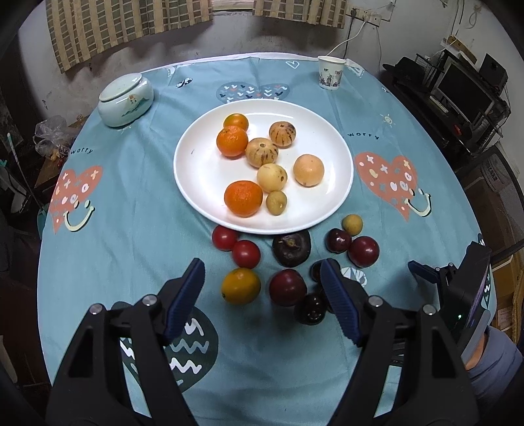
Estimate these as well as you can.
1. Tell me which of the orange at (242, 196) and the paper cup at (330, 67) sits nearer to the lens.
The orange
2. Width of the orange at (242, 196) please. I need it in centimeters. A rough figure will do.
4 centimetres
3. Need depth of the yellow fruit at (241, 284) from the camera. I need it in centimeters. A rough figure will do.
18 centimetres
